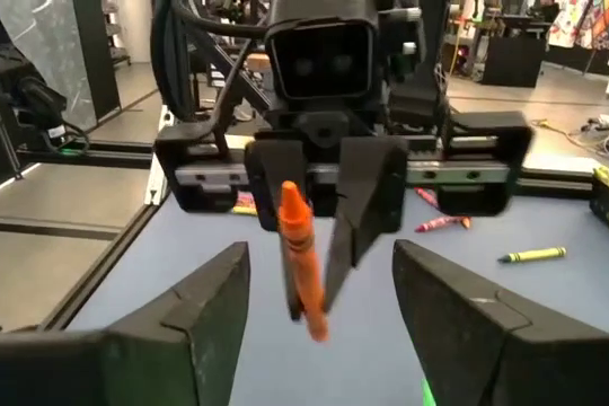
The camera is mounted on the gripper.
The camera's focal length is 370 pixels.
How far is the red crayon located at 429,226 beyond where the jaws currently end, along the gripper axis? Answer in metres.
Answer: approx. 0.327 metres
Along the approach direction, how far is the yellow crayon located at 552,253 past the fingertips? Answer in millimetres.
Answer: approx. 280 millimetres
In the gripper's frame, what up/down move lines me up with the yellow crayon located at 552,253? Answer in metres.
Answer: down by 0.149 metres
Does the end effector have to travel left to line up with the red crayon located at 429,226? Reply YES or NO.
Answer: NO
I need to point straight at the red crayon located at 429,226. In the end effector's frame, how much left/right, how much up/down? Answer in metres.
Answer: right by 0.170 metres, down by 0.136 metres
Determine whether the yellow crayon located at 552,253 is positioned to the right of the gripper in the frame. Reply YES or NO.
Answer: YES
